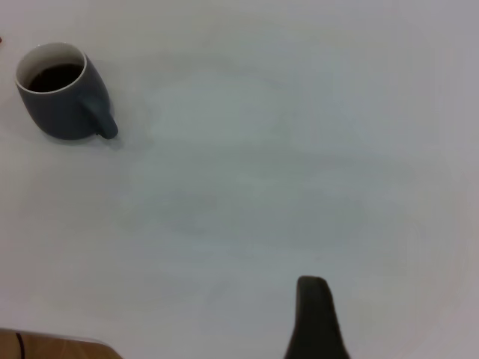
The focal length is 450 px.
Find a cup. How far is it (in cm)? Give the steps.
Position in the image: (63, 93)
Endpoints: (40, 46), (85, 137)
Size in pixels = √((85 − 40)² + (137 − 46)²) = 102 px
Actual size ≈ 12.0 cm
Distance = focal length × actual size ÷ size in pixels = 450 × 12.0 ÷ 102 = 52.9 cm
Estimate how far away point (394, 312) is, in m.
0.484
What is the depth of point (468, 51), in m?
0.675
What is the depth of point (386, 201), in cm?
54.9
